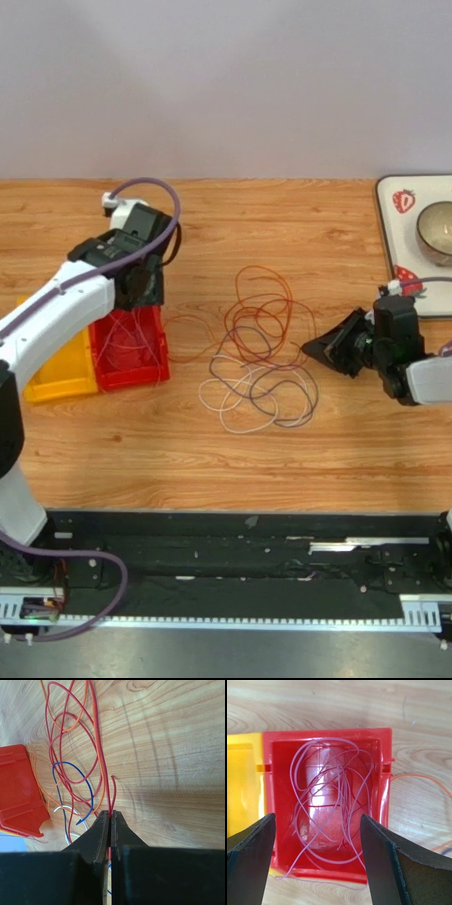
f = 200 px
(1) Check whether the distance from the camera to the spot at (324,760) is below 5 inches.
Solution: no
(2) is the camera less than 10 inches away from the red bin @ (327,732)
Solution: yes
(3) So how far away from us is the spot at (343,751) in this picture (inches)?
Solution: It's about 10.1 inches away.
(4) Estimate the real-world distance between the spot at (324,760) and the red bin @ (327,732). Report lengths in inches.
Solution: My estimate is 3.2 inches.
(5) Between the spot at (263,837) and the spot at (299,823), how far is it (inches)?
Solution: Somewhere around 6.6 inches.
